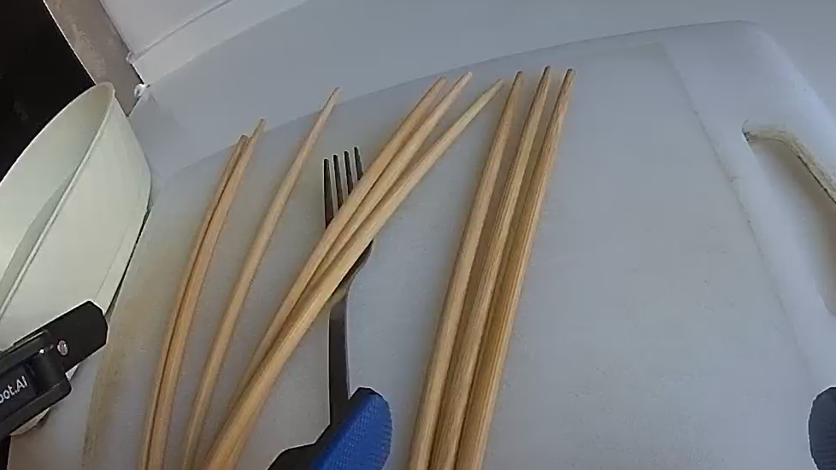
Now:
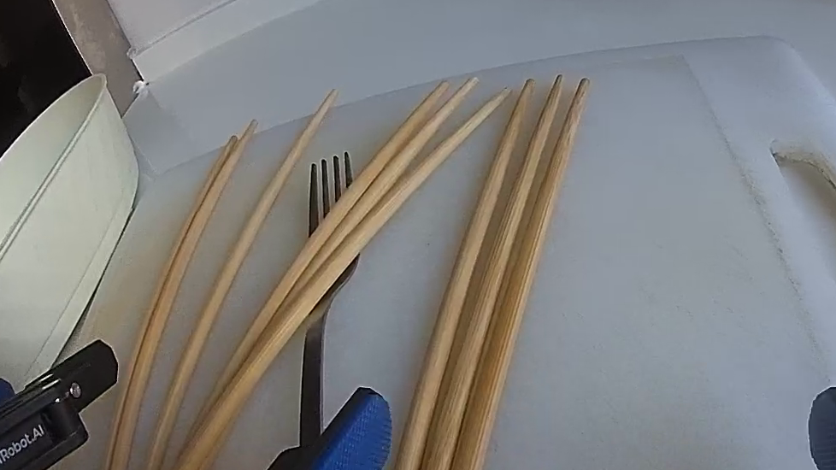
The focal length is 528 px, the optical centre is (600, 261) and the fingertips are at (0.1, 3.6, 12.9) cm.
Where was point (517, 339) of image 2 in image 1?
[517, 312]
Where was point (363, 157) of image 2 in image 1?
[372, 151]
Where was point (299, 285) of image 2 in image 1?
[320, 272]
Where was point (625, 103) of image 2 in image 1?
[609, 91]
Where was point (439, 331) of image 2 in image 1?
[448, 308]
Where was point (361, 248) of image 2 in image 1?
[373, 235]
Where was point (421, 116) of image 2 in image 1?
[423, 111]
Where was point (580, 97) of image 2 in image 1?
[567, 87]
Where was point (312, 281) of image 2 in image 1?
[331, 267]
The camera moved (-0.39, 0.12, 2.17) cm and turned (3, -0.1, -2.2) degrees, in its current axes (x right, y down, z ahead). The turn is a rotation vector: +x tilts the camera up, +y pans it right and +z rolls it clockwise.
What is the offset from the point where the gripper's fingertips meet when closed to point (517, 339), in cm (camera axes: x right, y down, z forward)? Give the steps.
Same point in image 1: (517, 312)
Lens distortion: small
Corrected for the turn = (517, 312) rotated by (-3, 0.1, 2.2) degrees = (515, 337)
Parallax in x = 515 - 517 = -2 px, too small to triangulate
Depth by eye ≈ 15.4 cm
Right of the camera = (x - centre x) * depth / focal length = (517 - 600) * 15.4 / 528 = -2.4 cm
Down from the camera = (y - centre y) * depth / focal length = (339 - 261) * 15.4 / 528 = 2.3 cm
Offset = (right, down, depth) - fingertips = (-2.4, 2.3, 15.4) - (0.1, 3.6, 12.9) = (-2.5, -1.3, 2.5) cm
If I closed now, would that point be between the fingertips? no
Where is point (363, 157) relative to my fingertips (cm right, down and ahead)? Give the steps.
Same point in image 1: (372, 151)
Lens distortion: too large to triangulate
Depth by eye ≈ 21.7 cm
Right of the camera ≈ -10.7 cm
Down from the camera ≈ -4.7 cm
Offset = (right, down, depth) - fingertips = (-10.7, -4.7, 21.7) - (0.1, 3.6, 12.9) = (-10.8, -8.3, 8.8) cm
If I closed now, would that point be between the fingertips? no
